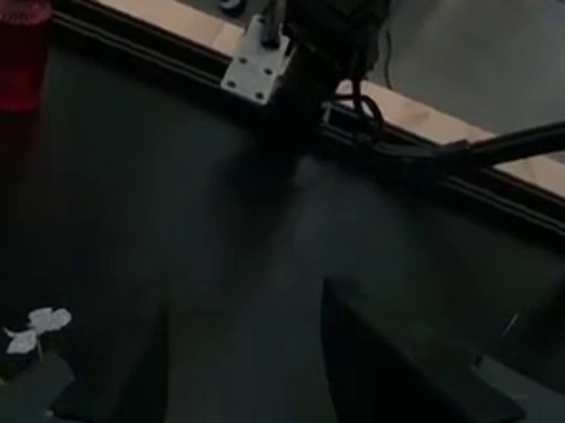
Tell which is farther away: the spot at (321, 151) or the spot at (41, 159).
spot at (321, 151)
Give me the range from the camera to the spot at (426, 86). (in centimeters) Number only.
282.9
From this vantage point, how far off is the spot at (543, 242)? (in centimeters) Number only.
67.0
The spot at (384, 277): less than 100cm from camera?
yes
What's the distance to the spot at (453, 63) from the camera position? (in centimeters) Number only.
309.6
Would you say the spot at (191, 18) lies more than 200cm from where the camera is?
no
